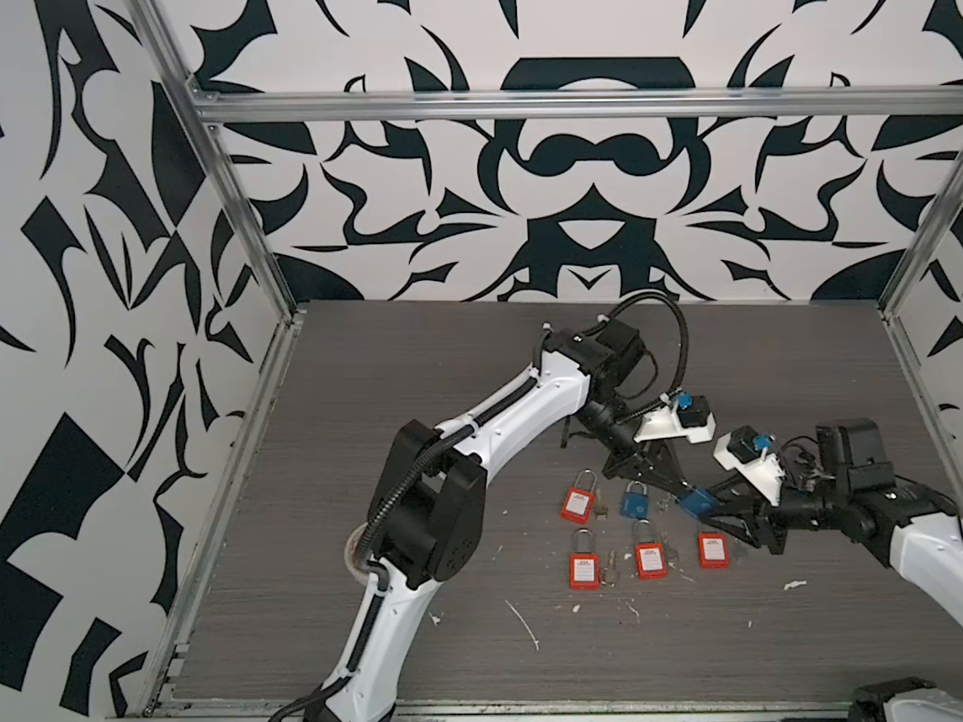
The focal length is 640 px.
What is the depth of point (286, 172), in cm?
106.7
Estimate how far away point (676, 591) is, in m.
0.893
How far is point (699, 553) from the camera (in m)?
0.913
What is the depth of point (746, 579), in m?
0.917
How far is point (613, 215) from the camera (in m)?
1.173
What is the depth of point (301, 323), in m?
1.240
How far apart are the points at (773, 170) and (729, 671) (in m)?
0.783
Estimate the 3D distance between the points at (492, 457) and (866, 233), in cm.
91.3
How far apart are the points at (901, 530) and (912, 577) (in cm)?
4.3
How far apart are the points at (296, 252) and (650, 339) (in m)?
0.691
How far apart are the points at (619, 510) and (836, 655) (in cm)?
34.4
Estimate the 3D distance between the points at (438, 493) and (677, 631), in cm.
47.2
